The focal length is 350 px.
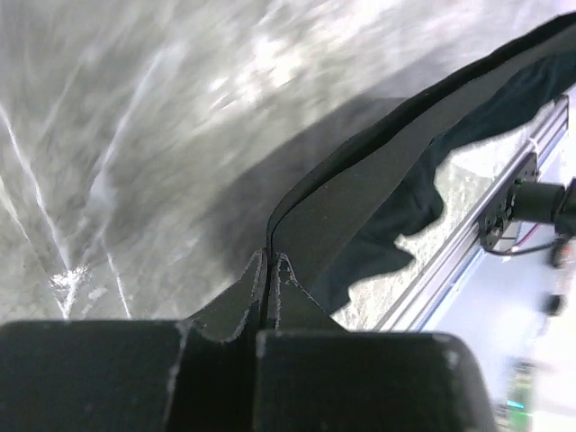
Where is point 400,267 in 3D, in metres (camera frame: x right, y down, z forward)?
(0.121, 0.053, 0.377)

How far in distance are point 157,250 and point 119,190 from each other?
42 millimetres

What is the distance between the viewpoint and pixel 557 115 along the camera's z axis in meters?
0.644

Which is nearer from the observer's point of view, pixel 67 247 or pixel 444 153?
pixel 67 247

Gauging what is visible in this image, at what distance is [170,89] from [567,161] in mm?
842

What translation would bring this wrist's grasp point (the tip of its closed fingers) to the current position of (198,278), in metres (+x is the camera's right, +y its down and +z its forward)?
(-0.052, 0.022, 0.080)

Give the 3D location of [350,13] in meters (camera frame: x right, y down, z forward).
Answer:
(0.050, -0.160, 0.274)

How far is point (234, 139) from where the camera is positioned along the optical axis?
22.8 centimetres

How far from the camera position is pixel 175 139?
8.02 inches

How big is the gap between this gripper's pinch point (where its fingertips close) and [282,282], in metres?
0.044

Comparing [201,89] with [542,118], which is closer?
[201,89]

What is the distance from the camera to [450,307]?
1.600ft

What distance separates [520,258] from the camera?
0.657 meters

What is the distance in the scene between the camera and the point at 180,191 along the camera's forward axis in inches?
8.33

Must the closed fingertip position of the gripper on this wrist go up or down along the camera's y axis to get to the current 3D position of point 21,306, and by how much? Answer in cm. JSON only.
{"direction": "down", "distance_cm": 2.5}

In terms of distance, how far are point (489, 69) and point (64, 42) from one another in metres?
0.227

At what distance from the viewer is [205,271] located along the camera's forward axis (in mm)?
232

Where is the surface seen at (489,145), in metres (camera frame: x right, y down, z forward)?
(0.278, -0.100, 0.479)

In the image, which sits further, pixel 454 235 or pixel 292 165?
pixel 454 235

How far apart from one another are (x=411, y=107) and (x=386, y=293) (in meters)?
0.232

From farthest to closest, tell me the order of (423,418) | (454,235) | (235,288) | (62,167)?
(454,235), (62,167), (235,288), (423,418)

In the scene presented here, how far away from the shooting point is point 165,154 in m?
0.202

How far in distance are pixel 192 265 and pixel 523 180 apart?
53.8cm

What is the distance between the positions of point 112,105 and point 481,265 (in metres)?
0.546

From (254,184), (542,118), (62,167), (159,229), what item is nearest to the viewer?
(62,167)

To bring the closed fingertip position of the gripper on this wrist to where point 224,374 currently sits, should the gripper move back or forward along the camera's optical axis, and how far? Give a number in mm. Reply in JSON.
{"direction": "back", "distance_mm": 100}

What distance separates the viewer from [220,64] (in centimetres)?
21.3
